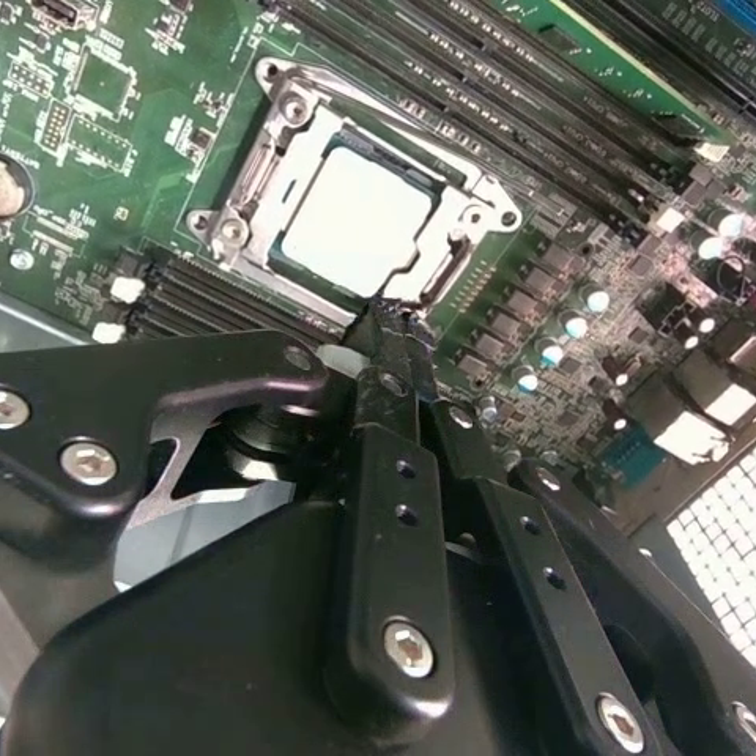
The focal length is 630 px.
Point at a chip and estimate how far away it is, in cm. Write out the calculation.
Position in the image: (356, 211)
Edges: (329, 281), (388, 170)
Size in pixels = √((388 - 329)² + (281 - 170)²) = 126 px
Physical size ≈ 4.3 cm
Distance = focal length · physical size / size in pixels = 630 · 4.3 / 126 = 21.5 cm
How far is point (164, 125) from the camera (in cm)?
20.5
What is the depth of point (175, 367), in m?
0.09
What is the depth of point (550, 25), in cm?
17.1
